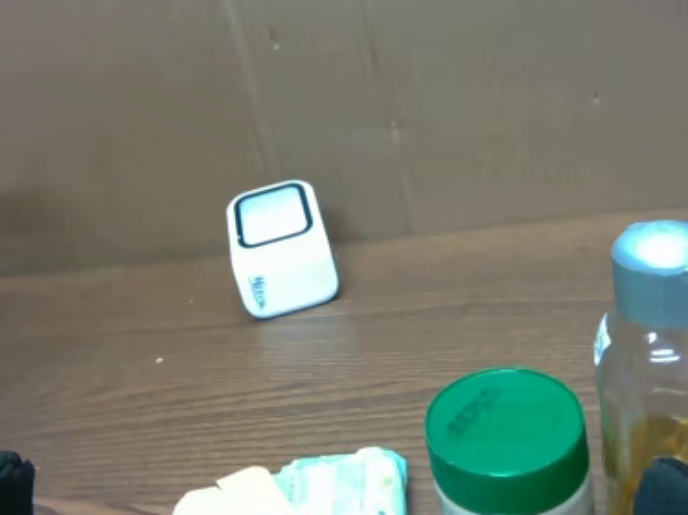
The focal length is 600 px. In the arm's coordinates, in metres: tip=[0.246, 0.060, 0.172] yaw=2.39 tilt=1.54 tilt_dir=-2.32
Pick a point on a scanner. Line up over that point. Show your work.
Scanner: at (280, 249)
Where the gripper would land: below the image
Gap right in the image ≈ -0.099 m
Gap up in the image ≈ 0.419 m
Image right, in the arm's axes = (cos(yaw), sin(yaw)) = (cos(2.39), sin(2.39)) = (-0.731, 0.683)
Image up, in the arm's axes = (-sin(yaw), cos(yaw)) = (-0.683, -0.731)
Move = gap right · image right + gap up · image up = -0.099 · (-0.731, 0.683) + 0.419 · (-0.683, -0.731) = (-0.214, -0.374) m
Goal = tip + move = (0.246, 0.060) + (-0.214, -0.374) = (0.032, -0.314) m
Distance to move = √((-0.214)² + (-0.374)²) = 0.431 m
Lined up already (within 0.02 m)? 0.431 ≥ 0.02, so no
